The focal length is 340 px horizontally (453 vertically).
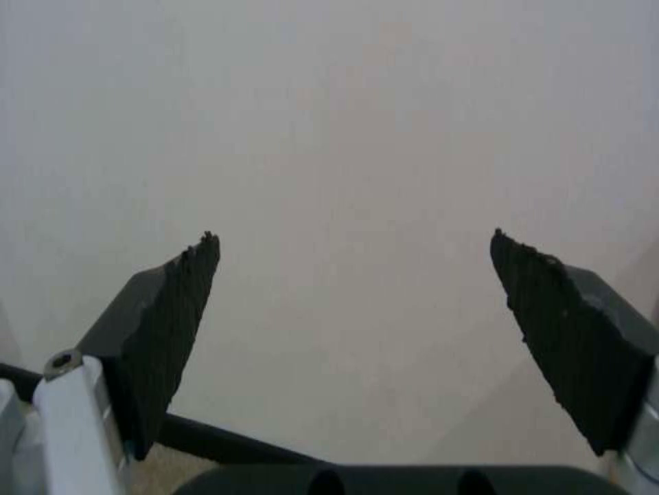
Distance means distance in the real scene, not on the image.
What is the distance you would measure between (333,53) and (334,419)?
1.316 ft

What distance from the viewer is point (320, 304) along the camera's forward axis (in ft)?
1.573

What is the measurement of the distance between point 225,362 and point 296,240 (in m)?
0.210

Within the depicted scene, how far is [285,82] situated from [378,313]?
0.850 feet

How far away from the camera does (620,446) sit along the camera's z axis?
7.9cm

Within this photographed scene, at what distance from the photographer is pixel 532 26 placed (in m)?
0.347

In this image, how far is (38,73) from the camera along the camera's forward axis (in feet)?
1.551

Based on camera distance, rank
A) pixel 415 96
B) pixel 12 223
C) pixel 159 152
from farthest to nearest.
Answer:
1. pixel 12 223
2. pixel 159 152
3. pixel 415 96

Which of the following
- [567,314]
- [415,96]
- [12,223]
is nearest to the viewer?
[567,314]

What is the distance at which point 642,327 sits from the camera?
0.077 metres

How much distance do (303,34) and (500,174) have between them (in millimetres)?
263

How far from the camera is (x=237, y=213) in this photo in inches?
18.43

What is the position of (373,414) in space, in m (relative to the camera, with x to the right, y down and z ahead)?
(0.065, 0.194, 0.511)

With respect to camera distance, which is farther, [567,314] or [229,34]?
[229,34]

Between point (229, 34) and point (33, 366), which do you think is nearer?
point (229, 34)

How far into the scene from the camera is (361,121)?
0.404 m

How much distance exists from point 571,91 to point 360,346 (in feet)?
1.129

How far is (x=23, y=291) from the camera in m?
0.591

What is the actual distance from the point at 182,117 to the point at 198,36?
8.2cm

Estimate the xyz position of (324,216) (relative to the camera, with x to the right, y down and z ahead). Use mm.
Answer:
(-9, -29, 444)

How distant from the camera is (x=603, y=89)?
349 millimetres

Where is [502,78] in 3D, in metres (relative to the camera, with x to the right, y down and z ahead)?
(0.189, -0.138, 0.364)

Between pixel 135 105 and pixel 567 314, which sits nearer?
pixel 567 314
